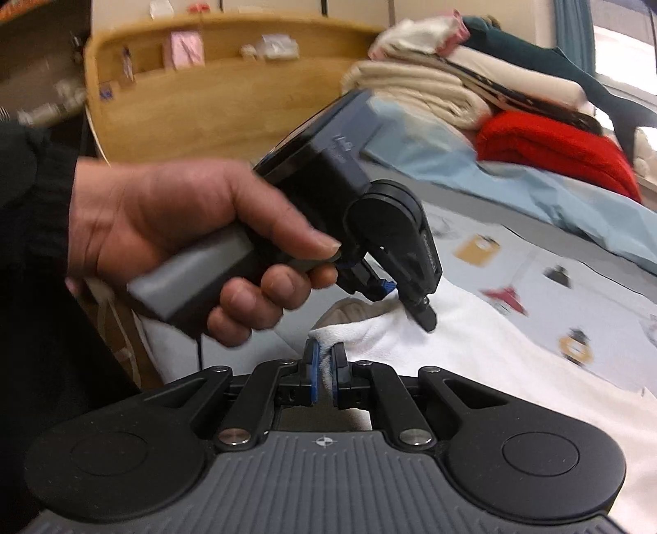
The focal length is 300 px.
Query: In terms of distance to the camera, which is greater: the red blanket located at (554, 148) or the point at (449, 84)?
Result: the point at (449, 84)
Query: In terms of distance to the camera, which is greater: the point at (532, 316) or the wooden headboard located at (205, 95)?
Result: the wooden headboard located at (205, 95)
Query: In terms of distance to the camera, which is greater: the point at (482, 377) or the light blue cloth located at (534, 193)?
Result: the light blue cloth located at (534, 193)
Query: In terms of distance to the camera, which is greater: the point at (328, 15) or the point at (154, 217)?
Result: the point at (328, 15)
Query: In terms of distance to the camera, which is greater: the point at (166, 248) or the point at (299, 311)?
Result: the point at (299, 311)
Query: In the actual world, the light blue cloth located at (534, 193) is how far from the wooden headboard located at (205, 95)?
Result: ~107.6 cm
